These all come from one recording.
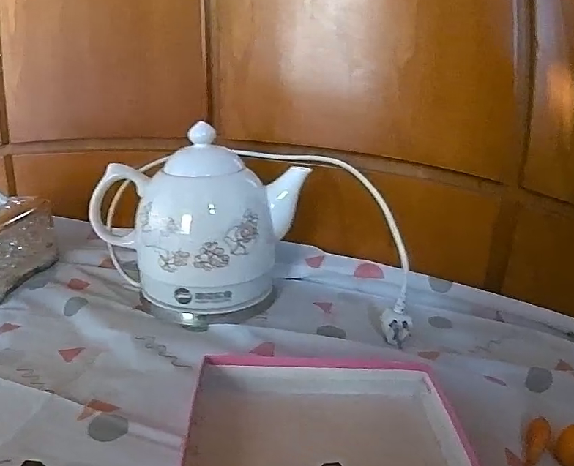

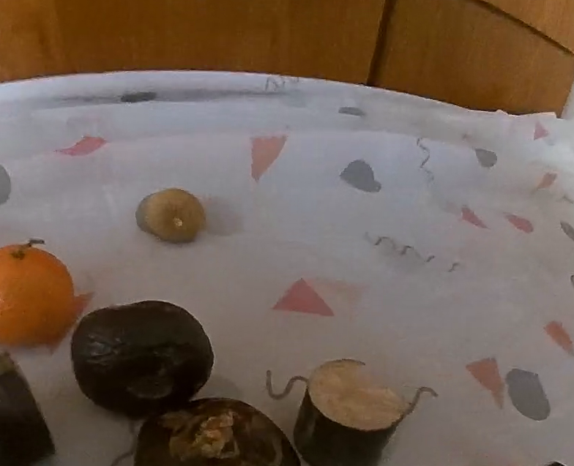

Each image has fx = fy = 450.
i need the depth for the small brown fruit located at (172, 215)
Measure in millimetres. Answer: The depth is 207 millimetres.
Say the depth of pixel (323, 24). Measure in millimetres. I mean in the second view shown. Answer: It's about 408 millimetres away.
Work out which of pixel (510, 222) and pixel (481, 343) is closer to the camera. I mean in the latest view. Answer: Pixel (481, 343) is nearer.
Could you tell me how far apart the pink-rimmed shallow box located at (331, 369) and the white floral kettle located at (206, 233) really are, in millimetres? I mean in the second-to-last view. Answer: They're about 171 millimetres apart.
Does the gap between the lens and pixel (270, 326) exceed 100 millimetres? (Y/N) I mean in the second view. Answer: Y
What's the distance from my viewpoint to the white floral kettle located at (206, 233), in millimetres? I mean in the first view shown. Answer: 418 millimetres or so.
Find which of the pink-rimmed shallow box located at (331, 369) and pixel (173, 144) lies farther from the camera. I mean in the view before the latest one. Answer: Pixel (173, 144) is farther.
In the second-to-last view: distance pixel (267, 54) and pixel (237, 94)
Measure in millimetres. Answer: Looks like 68 millimetres.
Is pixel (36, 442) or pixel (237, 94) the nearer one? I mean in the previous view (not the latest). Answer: It looks like pixel (36, 442) is nearer.
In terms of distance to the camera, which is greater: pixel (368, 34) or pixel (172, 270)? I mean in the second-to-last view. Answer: It's pixel (368, 34).
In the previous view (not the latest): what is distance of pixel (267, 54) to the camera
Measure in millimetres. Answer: Close to 535 millimetres.
